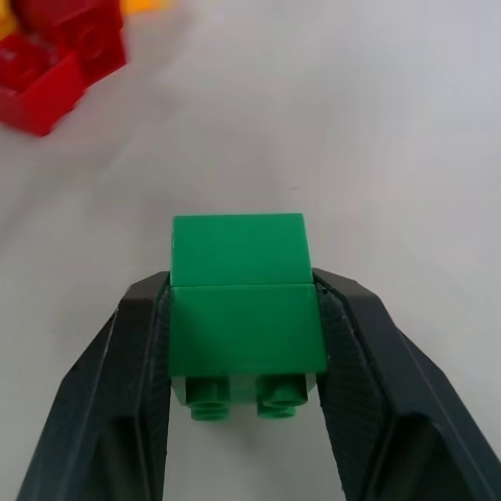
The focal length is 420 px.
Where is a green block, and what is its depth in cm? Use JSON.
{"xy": [242, 307], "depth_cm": 8.5}
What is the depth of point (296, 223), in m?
0.096
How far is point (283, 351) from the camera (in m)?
0.081
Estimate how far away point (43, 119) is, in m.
0.158
